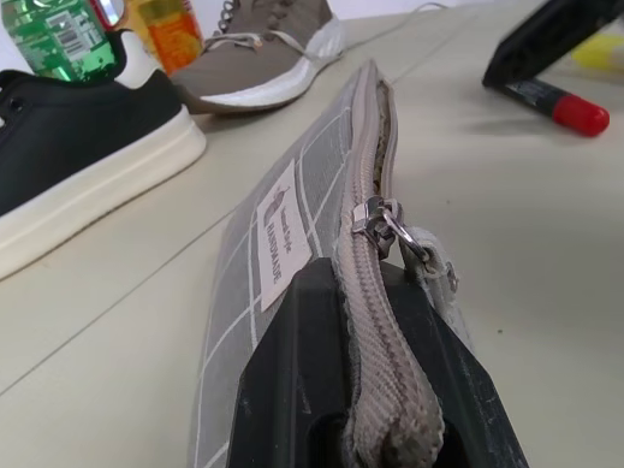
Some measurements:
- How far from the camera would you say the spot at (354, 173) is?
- Maybe 0.101 metres.
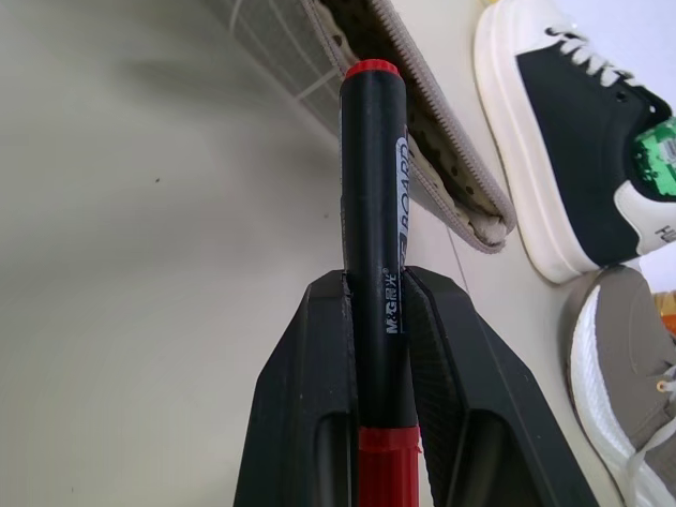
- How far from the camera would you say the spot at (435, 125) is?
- Maybe 0.124 metres.
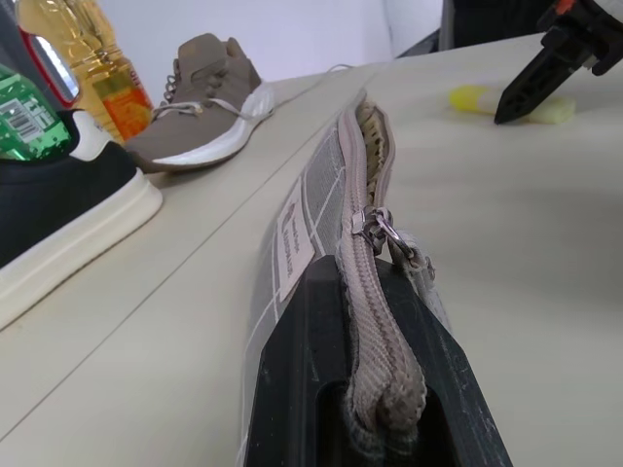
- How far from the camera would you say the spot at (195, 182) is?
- Maybe 0.416 metres.
